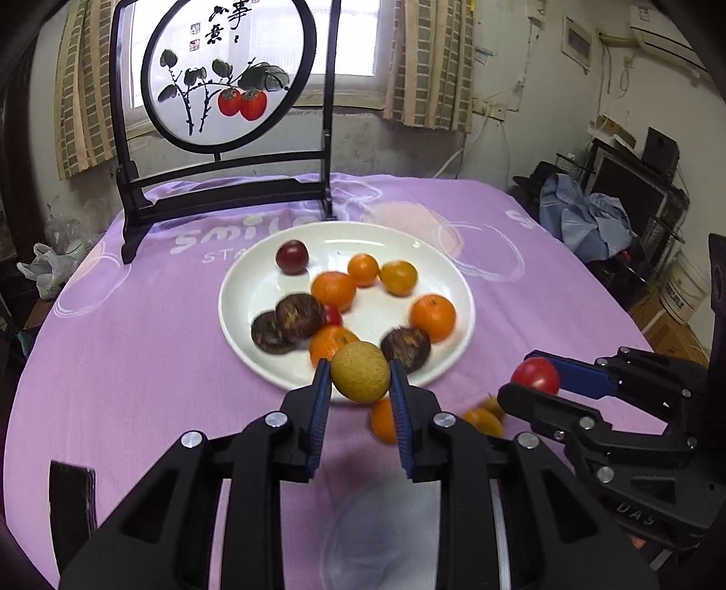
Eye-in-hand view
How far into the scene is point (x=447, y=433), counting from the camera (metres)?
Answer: Roughly 0.072 metres from the viewpoint.
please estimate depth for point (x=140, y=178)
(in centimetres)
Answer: That's 32.4 centimetres.
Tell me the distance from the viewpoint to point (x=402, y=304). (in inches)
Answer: About 11.8 inches.
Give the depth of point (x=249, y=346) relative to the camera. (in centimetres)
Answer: 22.4 centimetres, roughly.
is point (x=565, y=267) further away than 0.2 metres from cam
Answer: yes
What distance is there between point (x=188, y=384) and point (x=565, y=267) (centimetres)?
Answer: Approximately 55.7 centimetres.
